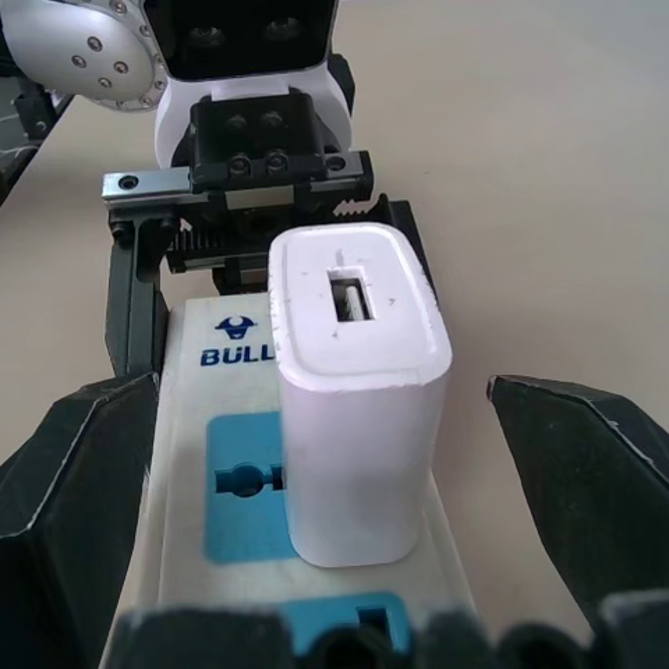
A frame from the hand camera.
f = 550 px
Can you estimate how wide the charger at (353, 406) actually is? 2.2 cm
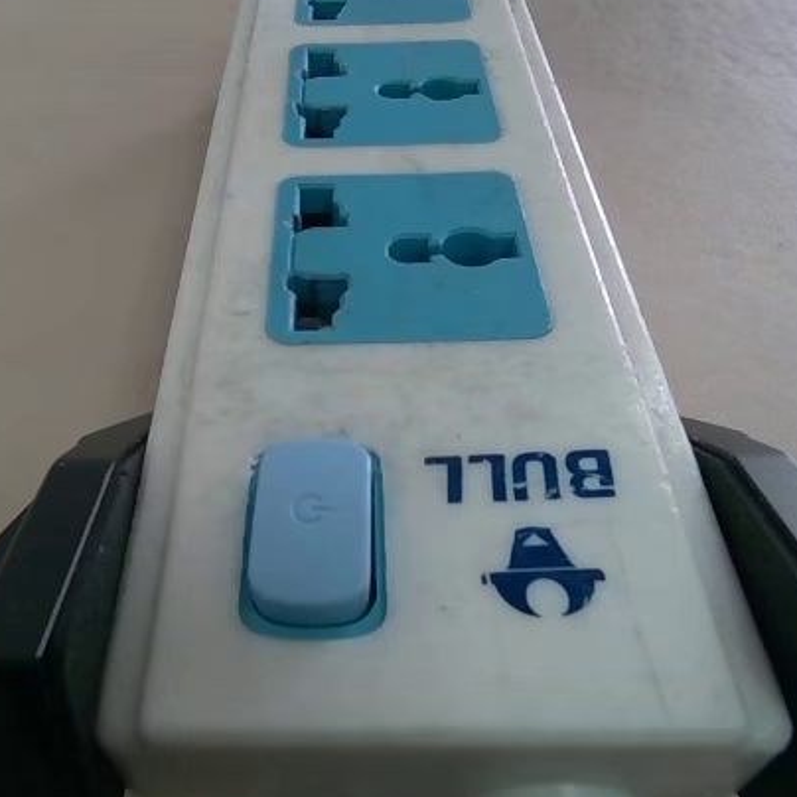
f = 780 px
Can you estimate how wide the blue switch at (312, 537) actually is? 1.2 cm
